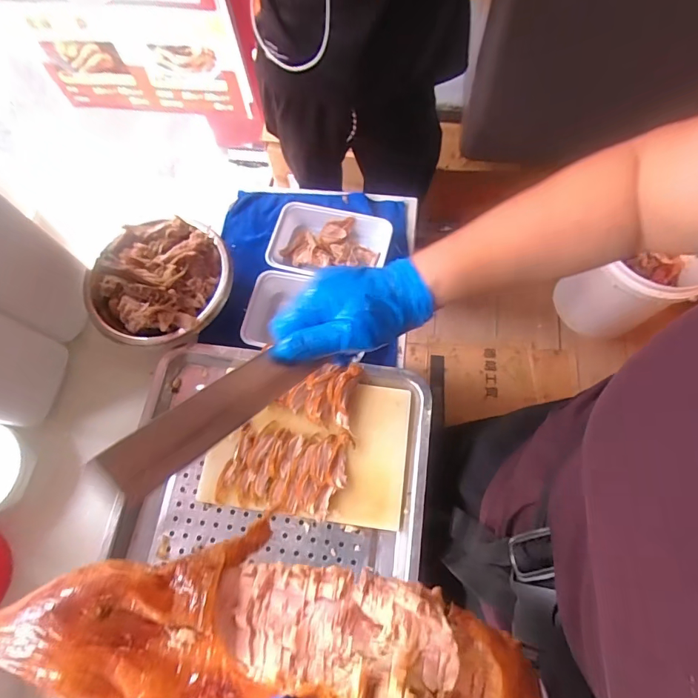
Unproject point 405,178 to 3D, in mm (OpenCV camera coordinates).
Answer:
(135, -407, 1028)

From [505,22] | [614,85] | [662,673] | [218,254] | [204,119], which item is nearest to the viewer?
[662,673]

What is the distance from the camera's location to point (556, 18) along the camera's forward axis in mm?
770

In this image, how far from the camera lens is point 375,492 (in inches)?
18.88

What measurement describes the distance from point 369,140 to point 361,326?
0.692m

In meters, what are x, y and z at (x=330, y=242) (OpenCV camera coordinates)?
(-0.026, -0.153, 0.621)

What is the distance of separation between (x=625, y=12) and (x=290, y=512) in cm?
106.4

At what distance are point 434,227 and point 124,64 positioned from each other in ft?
3.617

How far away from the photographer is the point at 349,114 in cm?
82.2

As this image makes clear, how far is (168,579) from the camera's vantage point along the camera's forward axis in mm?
216

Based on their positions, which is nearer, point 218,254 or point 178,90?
point 218,254

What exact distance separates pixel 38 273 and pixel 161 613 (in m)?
0.489

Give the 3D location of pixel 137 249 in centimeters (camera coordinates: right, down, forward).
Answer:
(-27.1, -12.8, 55.3)

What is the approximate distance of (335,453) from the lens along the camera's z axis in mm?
489

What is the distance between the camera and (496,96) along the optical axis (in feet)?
2.996

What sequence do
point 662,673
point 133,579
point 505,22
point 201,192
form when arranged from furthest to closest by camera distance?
point 201,192 > point 505,22 > point 133,579 > point 662,673

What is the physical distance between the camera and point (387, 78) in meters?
0.782

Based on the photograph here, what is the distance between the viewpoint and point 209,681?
0.196 m

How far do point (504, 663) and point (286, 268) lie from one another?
1.661 feet

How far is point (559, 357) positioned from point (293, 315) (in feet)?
3.991

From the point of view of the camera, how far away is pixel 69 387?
0.575m

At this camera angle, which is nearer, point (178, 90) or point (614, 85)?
point (614, 85)

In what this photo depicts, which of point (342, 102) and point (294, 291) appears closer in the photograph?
point (294, 291)
